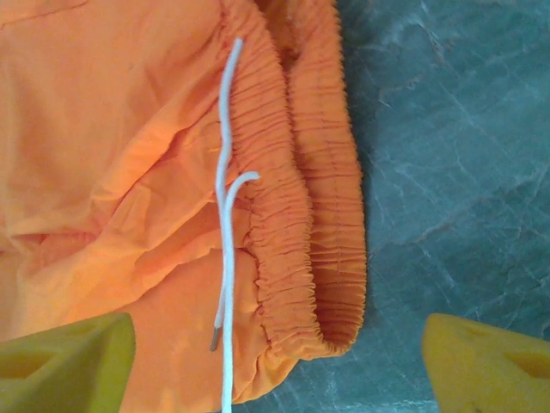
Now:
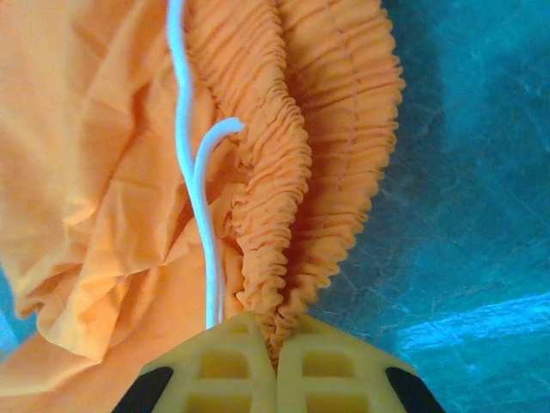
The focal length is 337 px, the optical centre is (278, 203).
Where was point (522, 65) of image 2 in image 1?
[371, 148]
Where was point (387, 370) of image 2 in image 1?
on the gripper
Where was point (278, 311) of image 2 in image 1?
moved
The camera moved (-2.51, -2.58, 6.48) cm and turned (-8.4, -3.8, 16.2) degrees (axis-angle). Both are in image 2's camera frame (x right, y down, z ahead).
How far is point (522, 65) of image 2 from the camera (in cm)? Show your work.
Match in image 1: (371, 148)
Lens distortion: small
Without the rotation = (371, 148) rotated by (8.4, 3.8, -16.2) degrees = (372, 66)
Parallax in x = 372 - 522 = -150 px
Pixels from centre = 372 - 278 = 94 px
Depth = (focal length * move right - pixels from centre * move ahead) / parallax = (337 * (-2.51) - 94 * 6.48) / (-150) = (-845.87 - 609.12) / (-150) = -1454.99 / (-150) = 9.7 cm
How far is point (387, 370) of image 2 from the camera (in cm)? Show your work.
Match in image 1: it moves with the camera, so can't triangulate
Estimated depth ~ 6.2 cm
